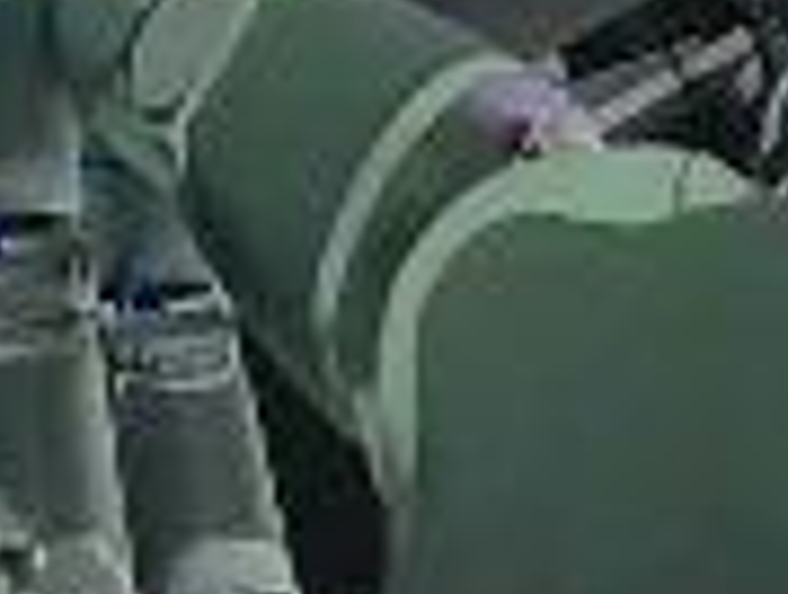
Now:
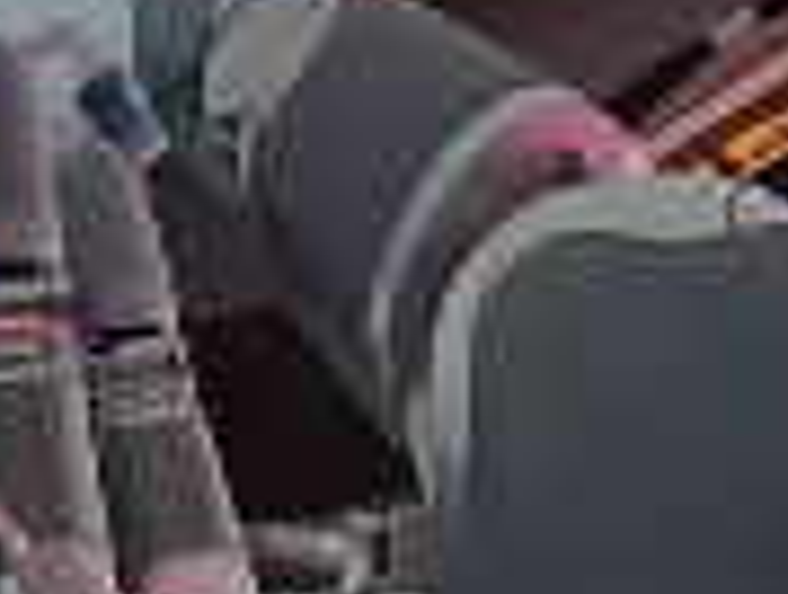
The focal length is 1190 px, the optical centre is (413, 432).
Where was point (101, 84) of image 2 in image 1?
out of view
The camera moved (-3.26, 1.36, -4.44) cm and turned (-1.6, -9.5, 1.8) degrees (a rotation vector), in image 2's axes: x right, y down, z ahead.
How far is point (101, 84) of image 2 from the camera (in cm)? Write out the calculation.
Match in image 1: out of view, so can't triangulate
Depth by eye ≈ 27.8 cm
